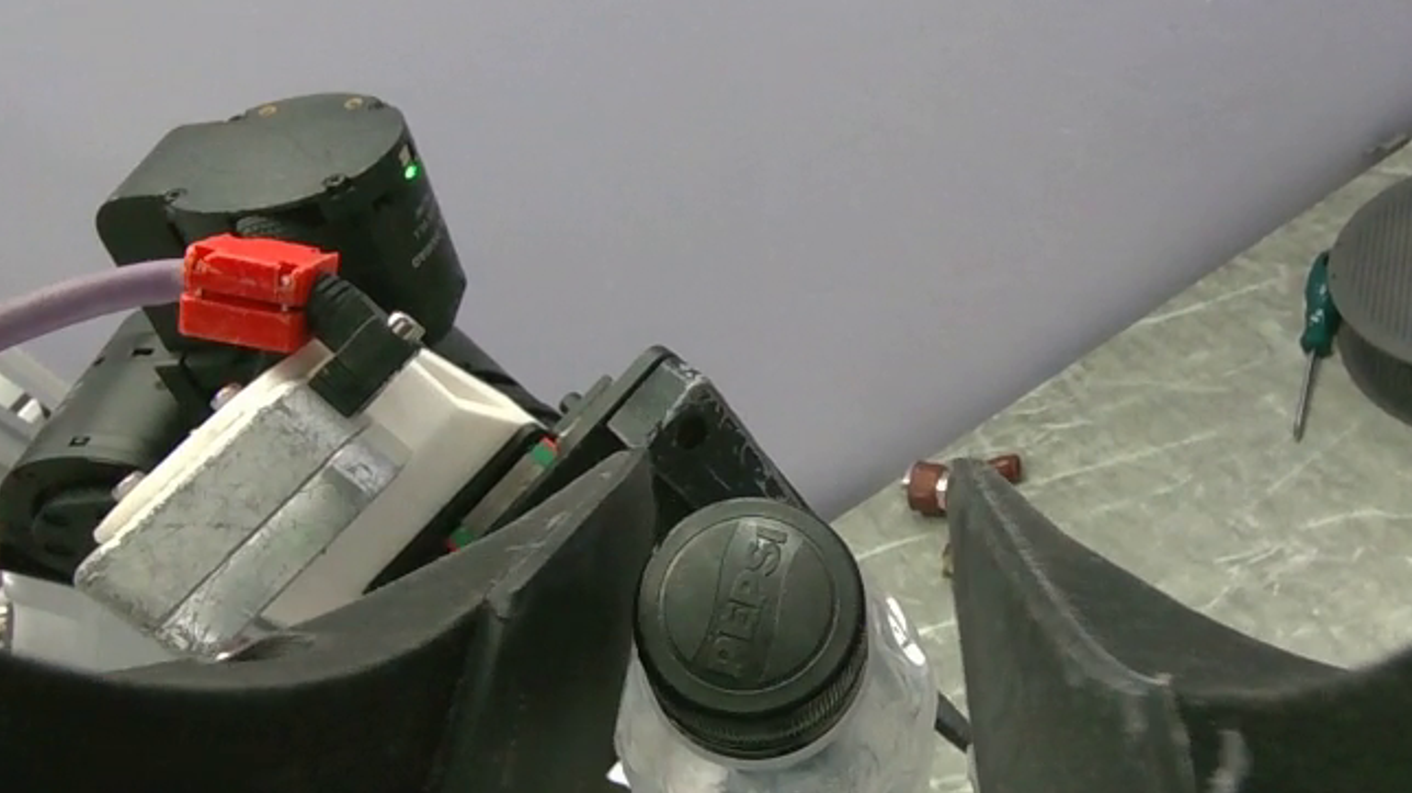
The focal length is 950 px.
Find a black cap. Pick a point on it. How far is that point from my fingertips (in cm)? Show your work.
Where the fingertips would meet: pixel (795, 474), depth ≈ 14.9 cm
Black cap: pixel (748, 697), depth ≈ 13.1 cm
Ahead = object depth − fingertip depth = 13.1 − 14.9 = -1.8 cm
Right of the fingertips ≈ -0.6 cm
Down from the fingertips ≈ 2.8 cm
Total distance = √(ahead² + right² + down²) = √((-1.8)² + (-0.6)² + 2.8²) = 3.4 cm
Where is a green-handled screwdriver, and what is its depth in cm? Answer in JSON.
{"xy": [1323, 314], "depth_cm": 66.8}
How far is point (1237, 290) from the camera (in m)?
0.745
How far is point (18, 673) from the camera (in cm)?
4.0
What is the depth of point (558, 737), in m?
0.103
